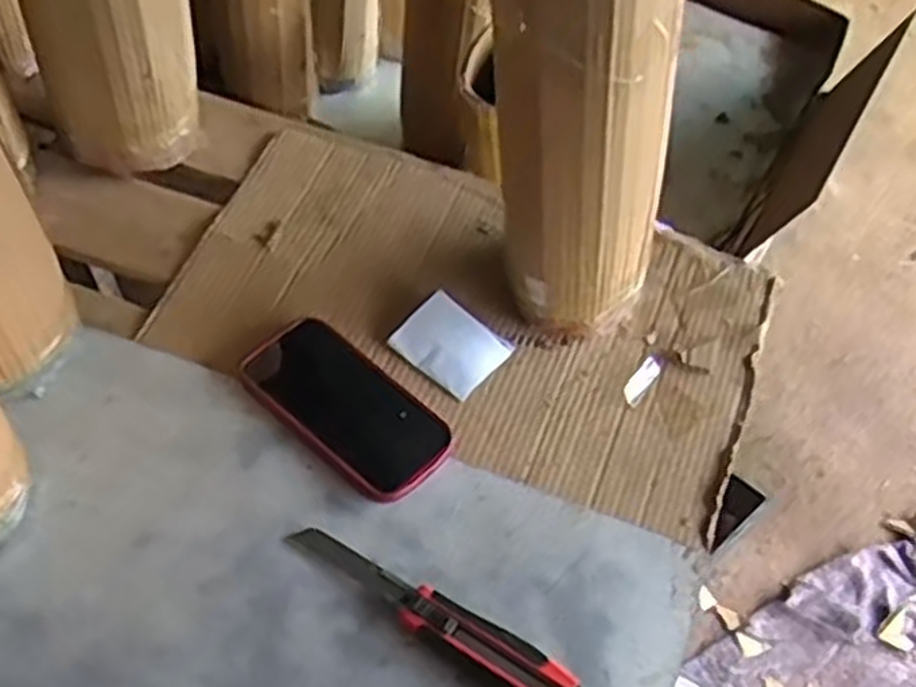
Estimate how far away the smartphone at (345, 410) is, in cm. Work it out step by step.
Opposite edges: (271, 339), (426, 479)
Physical size across the view ~ 15.5 cm
Size in the image = sqrt((426 - 271)**2 + (479 - 339)**2) = 209 px
Focal length ~ 930 px
Depth = focal length * physical size / size in the image = 930 * 15.5 / 209 = 69.0 cm
